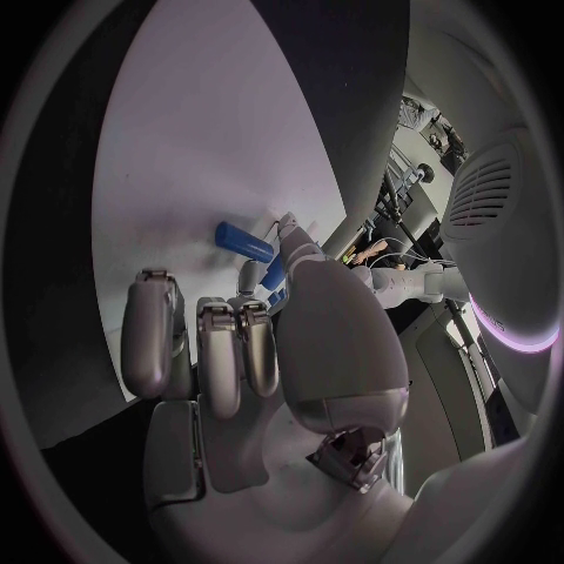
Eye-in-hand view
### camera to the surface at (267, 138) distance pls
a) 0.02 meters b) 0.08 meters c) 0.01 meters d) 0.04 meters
b) 0.08 meters

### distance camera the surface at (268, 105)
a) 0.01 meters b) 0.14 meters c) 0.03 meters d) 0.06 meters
d) 0.06 meters

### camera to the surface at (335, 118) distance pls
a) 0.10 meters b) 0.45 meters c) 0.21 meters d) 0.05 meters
a) 0.10 meters

